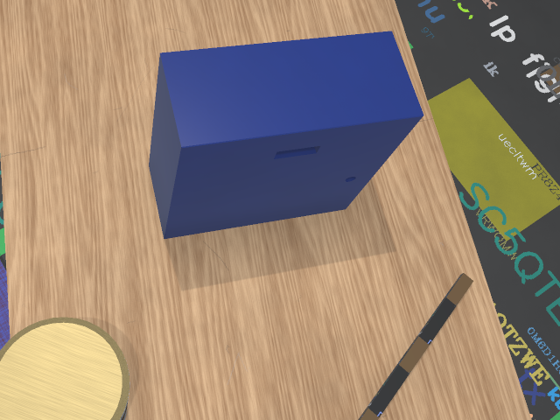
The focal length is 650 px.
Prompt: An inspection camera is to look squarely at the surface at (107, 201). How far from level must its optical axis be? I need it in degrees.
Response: around 90 deg

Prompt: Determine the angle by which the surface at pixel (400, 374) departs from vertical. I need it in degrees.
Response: around 89 deg

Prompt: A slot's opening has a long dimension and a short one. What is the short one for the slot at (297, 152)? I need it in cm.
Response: around 1 cm

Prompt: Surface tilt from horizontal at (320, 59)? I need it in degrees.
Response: around 0 deg

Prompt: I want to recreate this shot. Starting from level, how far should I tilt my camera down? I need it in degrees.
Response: around 64 deg

